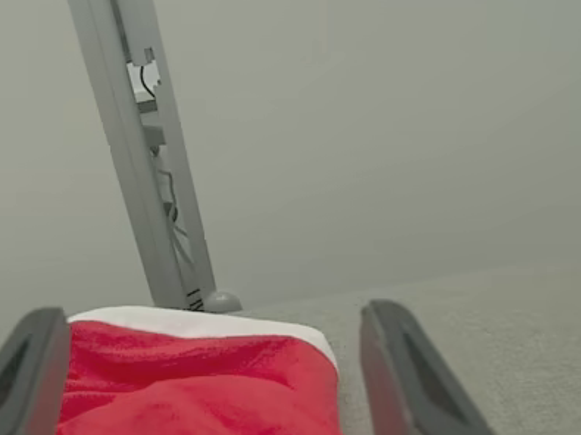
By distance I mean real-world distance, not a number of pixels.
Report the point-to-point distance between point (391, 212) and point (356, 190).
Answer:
1.6 inches
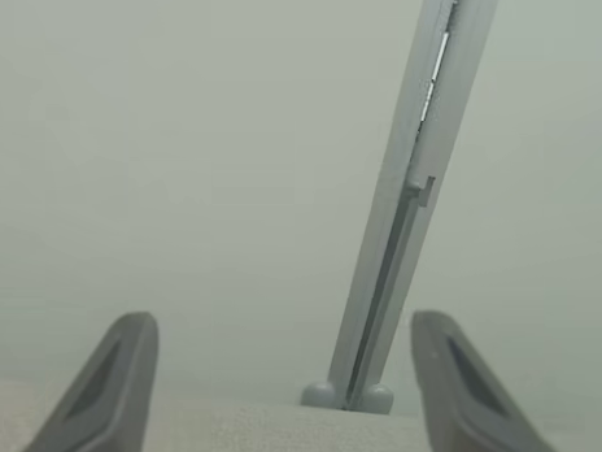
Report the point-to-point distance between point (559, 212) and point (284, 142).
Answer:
12.8 inches
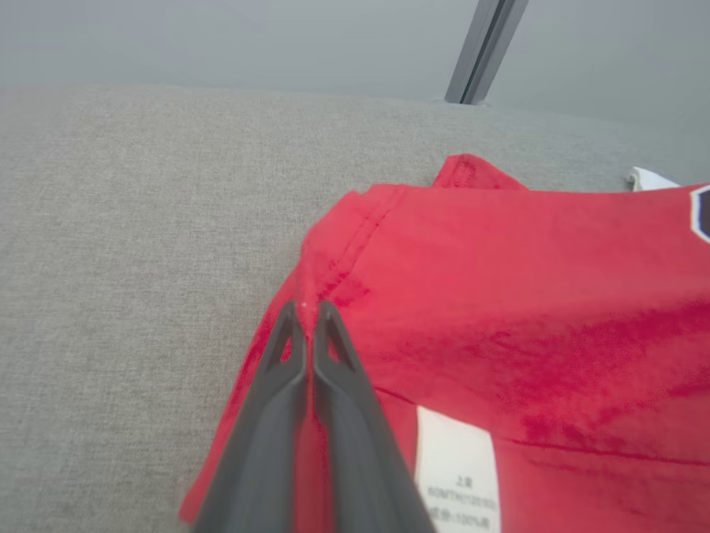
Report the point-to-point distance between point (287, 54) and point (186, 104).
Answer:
11.3 inches
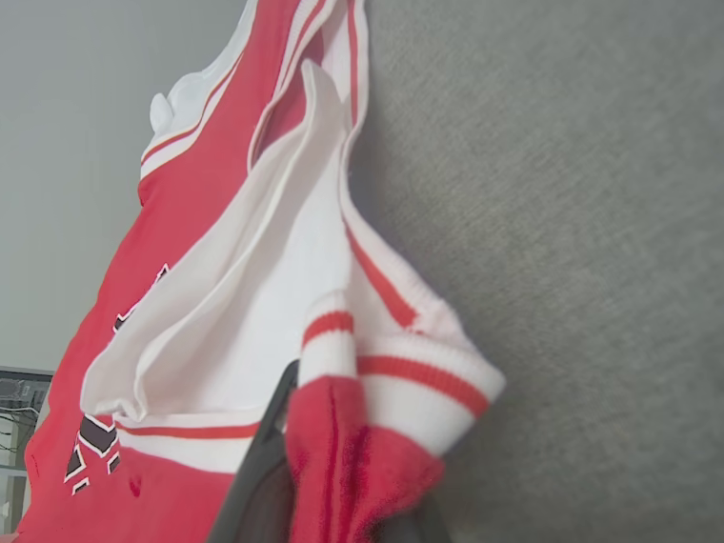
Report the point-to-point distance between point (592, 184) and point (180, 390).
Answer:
4.7 inches
